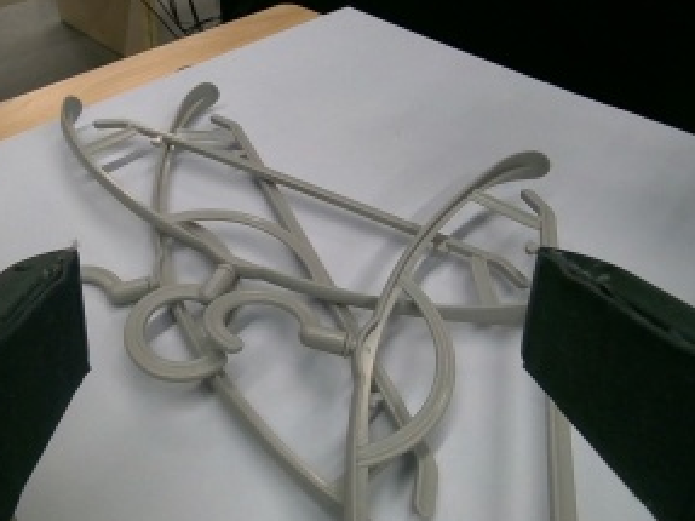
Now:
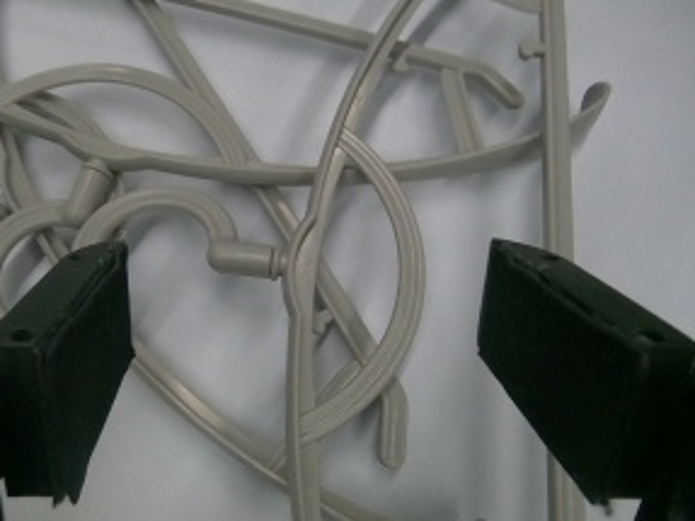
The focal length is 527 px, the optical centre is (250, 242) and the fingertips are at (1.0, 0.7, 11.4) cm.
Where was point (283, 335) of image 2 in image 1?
[347, 396]
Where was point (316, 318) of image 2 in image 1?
[371, 397]
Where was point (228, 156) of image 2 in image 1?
[318, 279]
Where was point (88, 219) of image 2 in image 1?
[215, 299]
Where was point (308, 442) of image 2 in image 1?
[362, 466]
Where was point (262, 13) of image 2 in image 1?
[347, 201]
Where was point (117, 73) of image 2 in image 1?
[246, 218]
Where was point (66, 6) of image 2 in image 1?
[215, 179]
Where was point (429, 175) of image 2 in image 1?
[462, 318]
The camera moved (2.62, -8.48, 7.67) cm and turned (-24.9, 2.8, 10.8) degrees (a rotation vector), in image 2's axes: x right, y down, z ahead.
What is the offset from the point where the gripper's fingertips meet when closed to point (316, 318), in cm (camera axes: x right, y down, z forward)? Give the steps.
In image 1: (371, 397)
Lens distortion: small
With the camera's turn undone = (371, 397) rotated by (24.9, -2.8, -10.8) degrees = (346, 142)
Disparity in y = 142 - 318 = -176 px
Pixels from centre = 142 - 242 = -100 px
Depth = (focal length * move down - pixels from centre * move ahead) / disparity = (527 * (-8.48) - (-100) * 7.67) / (-176) = (-4468.96 - (-767)) / (-176) = -3701.96 / (-176) = 21.0 cm
Right of the camera = (x - centre x) * depth / focal length = (316 - 250) * 21.0 / 527 = 2.6 cm
Down from the camera = (y - centre y) * depth / focal length = (318 - 242) * 21.0 / 527 = 3.0 cm
From the fingertips = (right, down, depth) - fingertips = (2.6, 3.0, 21.0) - (1.0, 0.7, 11.4) = (1.6, 2.3, 9.6) cm
Would closing now pinch that exact spot? no
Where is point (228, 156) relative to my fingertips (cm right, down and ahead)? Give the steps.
In image 1: (318, 279)
Lens distortion: small
With the camera's turn undone = (318, 279) rotated by (24.9, -2.8, -10.8) degrees = (279, 30)
Disparity in y = 30 - 156 = -126 px
Pixels from centre = 30 - 242 = -212 px
Depth = (focal length * move down - pixels from centre * move ahead) / disparity = (527 * (-8.48) - (-212) * 7.67) / (-126) = (-4468.96 - (-1626.04)) / (-126) = -2842.92 / (-126) = 22.6 cm
Right of the camera = (x - centre x) * depth / focal length = (228 - 250) * 22.6 / 527 = -0.9 cm
Down from the camera = (y - centre y) * depth / focal length = (156 - 242) * 22.6 / 527 = -3.7 cm
From the fingertips = (right, down, depth) - fingertips = (-0.9, -3.7, 22.6) - (1.0, 0.7, 11.4) = (-1.9, -4.4, 11.2) cm
Would closing now pinch that exact spot? no
